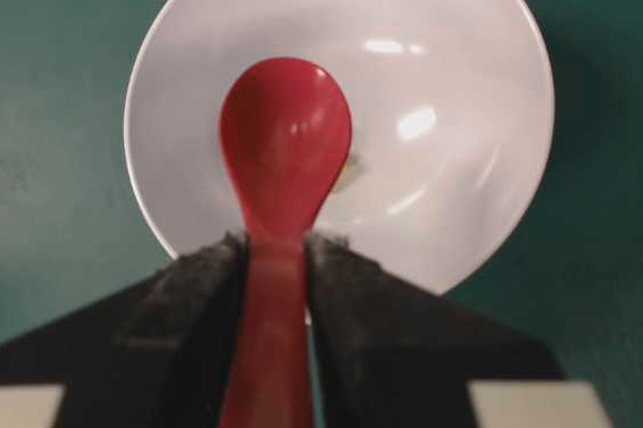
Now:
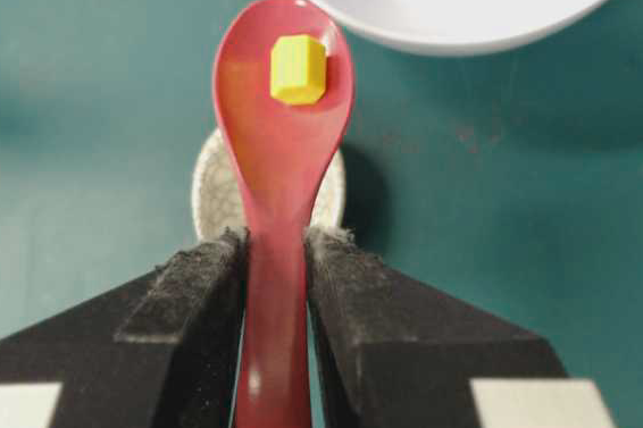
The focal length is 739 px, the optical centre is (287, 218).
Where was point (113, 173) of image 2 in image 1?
hidden
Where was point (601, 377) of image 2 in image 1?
out of view
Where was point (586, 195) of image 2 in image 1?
hidden
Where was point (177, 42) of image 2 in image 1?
[64, 223]
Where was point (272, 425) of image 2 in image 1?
moved
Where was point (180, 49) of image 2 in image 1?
[67, 231]
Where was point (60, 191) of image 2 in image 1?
out of view
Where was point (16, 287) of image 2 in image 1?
out of view
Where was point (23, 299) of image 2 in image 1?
out of view
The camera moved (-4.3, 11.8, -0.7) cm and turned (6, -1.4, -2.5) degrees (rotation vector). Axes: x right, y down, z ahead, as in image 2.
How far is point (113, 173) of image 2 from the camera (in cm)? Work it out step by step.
Match in image 1: hidden, so can't triangulate
Estimated depth ≈ 33.9 cm
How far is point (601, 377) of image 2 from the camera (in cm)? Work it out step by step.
Match in image 1: out of view, so can't triangulate
Estimated depth ≈ 27.0 cm
